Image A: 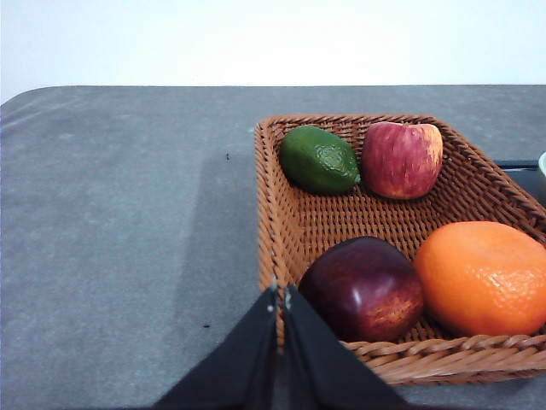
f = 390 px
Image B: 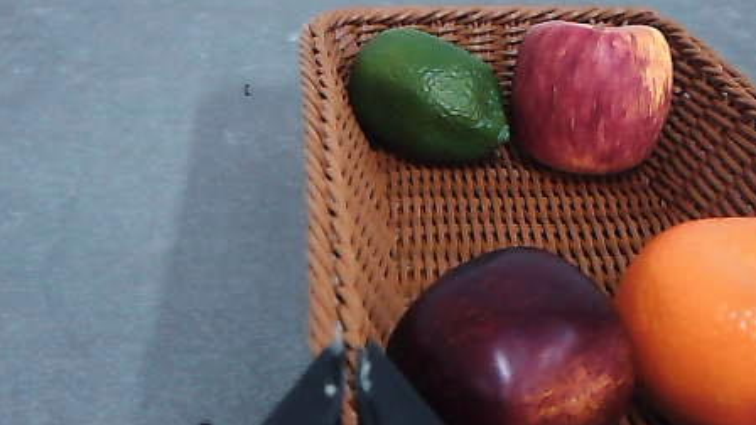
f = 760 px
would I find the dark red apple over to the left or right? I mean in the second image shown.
Right.
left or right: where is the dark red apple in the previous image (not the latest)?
Right.
